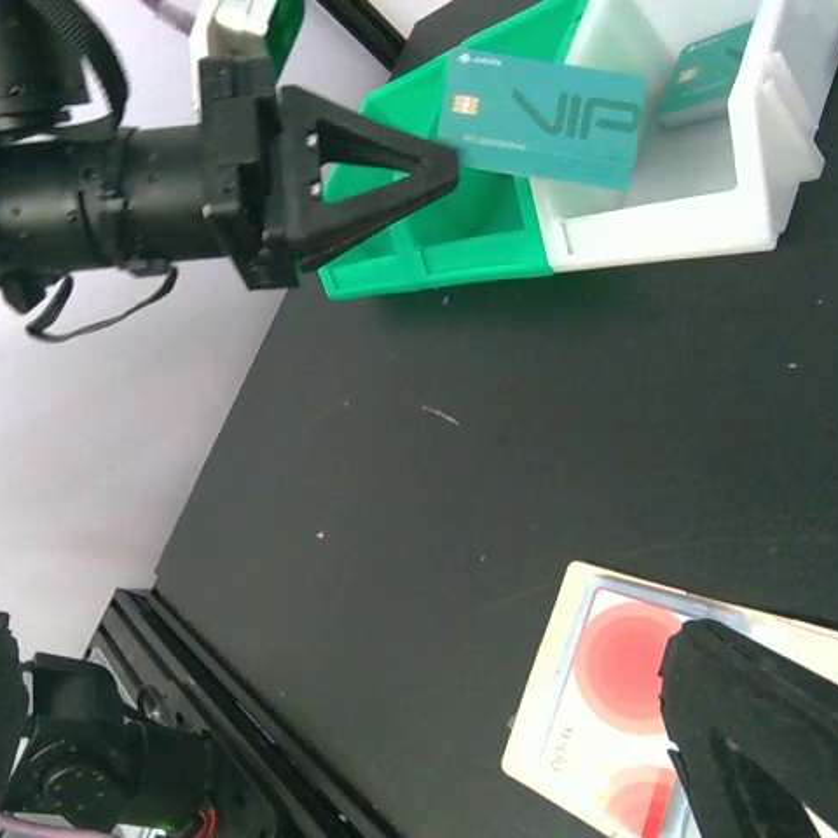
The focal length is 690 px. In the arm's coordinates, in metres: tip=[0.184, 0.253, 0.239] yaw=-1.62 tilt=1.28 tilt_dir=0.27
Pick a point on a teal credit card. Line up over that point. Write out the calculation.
Teal credit card: pixel (540, 119)
Spot straight below the gripper: right of the image
Offset right in the image ~ 0.024 m (measured in the arm's xy plane; from this camera angle, the point appears left of the landing spot)
Offset up in the image ~ 0.251 m
Image right, in the arm's axes = (cos(yaw), sin(yaw)) = (cos(-1.62), sin(-1.62)) = (-0.049, -0.999)
Image up, in the arm's axes = (-sin(yaw), cos(yaw)) = (0.999, -0.049)
Move = offset right * image right + offset up * image up = 0.024 * (-0.049, -0.999) + 0.251 * (0.999, -0.049) = (0.250, -0.036) m
New position = tip + move = (0.184, 0.253) + (0.250, -0.036) = (0.434, 0.217) m
Length of the move = sqrt(0.250**2 + (-0.036)**2) = 0.253 m
Lined up before moving (within 0.02 m)? 0.253 >= 0.02, so no
